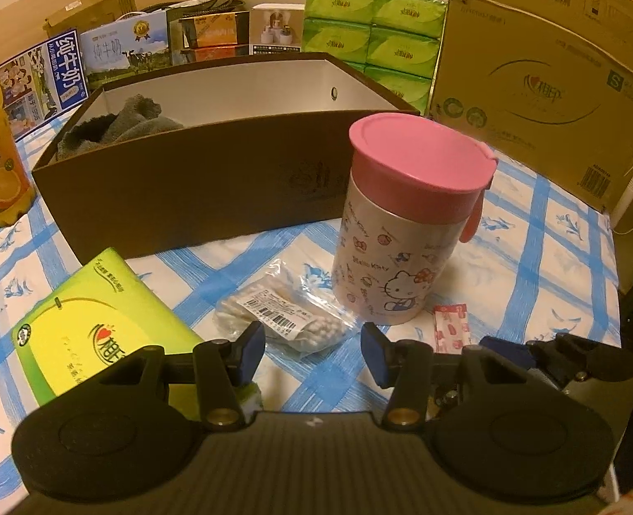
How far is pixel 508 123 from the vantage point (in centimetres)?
43.3

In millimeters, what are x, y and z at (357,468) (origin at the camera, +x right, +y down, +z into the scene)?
(8, 38, 46)

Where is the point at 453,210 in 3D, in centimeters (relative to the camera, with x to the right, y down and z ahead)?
(7.4, -2.5, 15.5)

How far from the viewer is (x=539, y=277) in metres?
0.281

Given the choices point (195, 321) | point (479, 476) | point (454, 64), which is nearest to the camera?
point (479, 476)

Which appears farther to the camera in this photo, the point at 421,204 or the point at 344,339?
the point at 344,339

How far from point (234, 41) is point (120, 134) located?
1.639 ft

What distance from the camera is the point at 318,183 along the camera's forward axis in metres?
0.270

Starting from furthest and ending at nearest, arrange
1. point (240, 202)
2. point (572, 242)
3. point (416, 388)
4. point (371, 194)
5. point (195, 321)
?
point (572, 242) → point (240, 202) → point (195, 321) → point (371, 194) → point (416, 388)

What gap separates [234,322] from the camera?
0.206 meters

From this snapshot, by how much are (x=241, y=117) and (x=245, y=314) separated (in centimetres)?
34.6

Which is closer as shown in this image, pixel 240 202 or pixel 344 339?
pixel 344 339

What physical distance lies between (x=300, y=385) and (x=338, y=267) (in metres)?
0.093

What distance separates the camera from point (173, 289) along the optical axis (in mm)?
243

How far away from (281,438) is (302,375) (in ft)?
0.521

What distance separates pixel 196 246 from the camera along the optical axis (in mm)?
276

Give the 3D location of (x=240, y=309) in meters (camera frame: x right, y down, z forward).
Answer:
(-0.052, 0.035, 0.203)

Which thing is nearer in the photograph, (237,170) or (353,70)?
(237,170)

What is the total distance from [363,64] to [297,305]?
0.508m

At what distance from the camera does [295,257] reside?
0.908 feet

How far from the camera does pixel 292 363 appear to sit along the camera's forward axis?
0.695 ft

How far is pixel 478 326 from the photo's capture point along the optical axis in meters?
0.240

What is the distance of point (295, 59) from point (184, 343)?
1.369 feet
